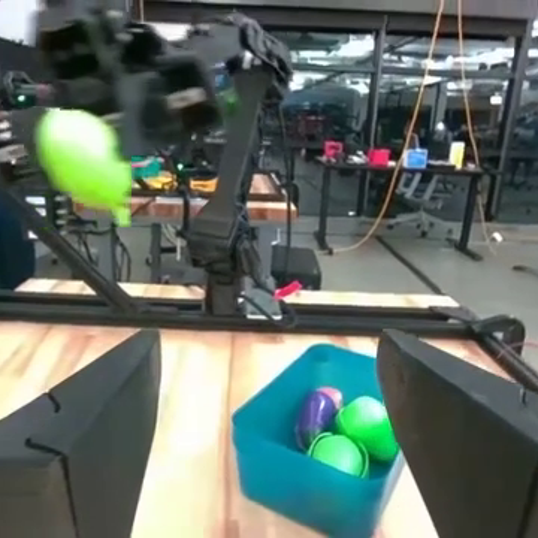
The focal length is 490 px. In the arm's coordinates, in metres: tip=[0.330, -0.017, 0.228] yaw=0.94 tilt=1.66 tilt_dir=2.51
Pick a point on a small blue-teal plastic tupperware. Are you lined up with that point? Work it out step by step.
Small blue-teal plastic tupperware: at (331, 499)
Spot straight below the gripper: below the image
Error right in the image ≈ 0.065 m
Error up in the image ≈ 0.185 m
Image right, in the arm's axes = (cos(yaw), sin(yaw)) = (cos(0.94), sin(0.94)) = (0.590, 0.808)
Image up, in the arm's axes = (-sin(yaw), cos(yaw)) = (-0.808, 0.590)
Move = error right × image right + error up × image up = 0.065 × (0.590, 0.808) + 0.185 × (-0.808, 0.590) = (-0.111, 0.162) m
Target = tip + move = (0.330, -0.017) + (-0.111, 0.162) = (0.219, 0.145) m
Length of the move = √((-0.111)² + 0.162²) = 0.196 m
Lined up (within 0.02 m)? 0.196 ≥ 0.02, so no
